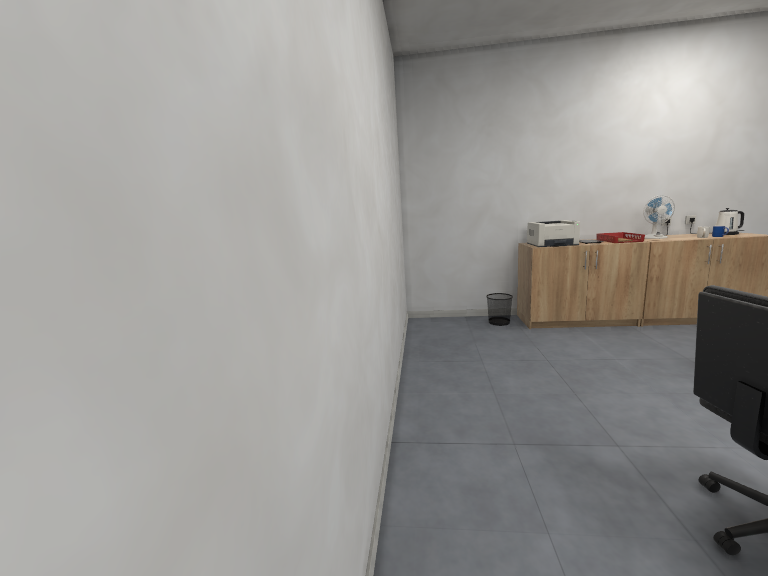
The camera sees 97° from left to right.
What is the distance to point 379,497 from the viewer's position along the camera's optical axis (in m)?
1.39

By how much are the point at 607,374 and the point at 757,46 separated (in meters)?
3.32

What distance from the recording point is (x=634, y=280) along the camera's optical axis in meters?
3.11

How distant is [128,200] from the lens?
0.881 ft

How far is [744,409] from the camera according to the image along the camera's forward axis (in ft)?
3.50

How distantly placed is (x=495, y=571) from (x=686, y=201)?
386.3cm

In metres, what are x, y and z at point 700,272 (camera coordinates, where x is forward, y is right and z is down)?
(3.033, 2.819, -0.138)

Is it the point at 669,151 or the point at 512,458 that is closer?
the point at 512,458

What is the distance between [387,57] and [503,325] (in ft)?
8.62

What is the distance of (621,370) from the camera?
2.44 meters

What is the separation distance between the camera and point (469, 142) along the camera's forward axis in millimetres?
3455

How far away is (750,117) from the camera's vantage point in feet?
10.32

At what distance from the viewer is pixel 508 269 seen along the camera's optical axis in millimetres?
3696

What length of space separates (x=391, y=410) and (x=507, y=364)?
44.34 inches

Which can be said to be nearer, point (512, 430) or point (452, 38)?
point (512, 430)

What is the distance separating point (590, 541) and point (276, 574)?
1.28 m

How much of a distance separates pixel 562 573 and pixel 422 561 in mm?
466

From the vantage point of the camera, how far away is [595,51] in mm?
3163

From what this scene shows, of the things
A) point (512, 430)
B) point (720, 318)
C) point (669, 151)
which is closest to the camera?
point (720, 318)

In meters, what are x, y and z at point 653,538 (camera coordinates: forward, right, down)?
(1.234, 0.977, 0.908)

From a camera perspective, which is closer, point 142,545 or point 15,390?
point 15,390

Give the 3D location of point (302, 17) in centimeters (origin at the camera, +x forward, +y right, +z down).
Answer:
(70.0, -16.8, -55.6)

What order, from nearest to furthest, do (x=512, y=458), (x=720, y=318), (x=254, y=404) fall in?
(x=254, y=404)
(x=720, y=318)
(x=512, y=458)
